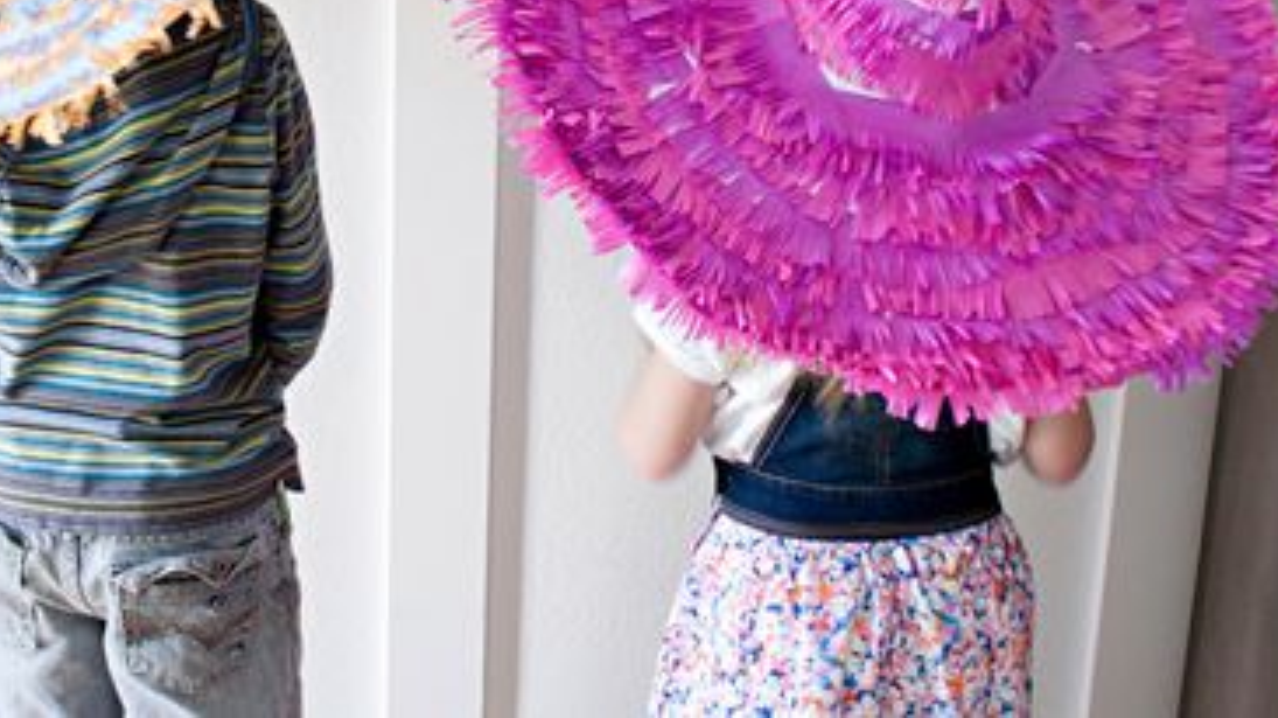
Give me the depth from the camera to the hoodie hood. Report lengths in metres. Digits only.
2.02

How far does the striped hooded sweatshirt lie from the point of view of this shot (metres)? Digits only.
2.08

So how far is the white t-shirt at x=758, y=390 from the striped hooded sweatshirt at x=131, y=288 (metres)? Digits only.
0.50

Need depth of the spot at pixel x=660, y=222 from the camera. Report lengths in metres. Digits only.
1.90

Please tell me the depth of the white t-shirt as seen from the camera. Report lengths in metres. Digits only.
2.10

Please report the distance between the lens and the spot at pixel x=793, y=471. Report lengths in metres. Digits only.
2.11

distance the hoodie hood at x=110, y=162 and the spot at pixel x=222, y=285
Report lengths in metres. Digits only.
0.14

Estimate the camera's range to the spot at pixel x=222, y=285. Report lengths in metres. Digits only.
2.08

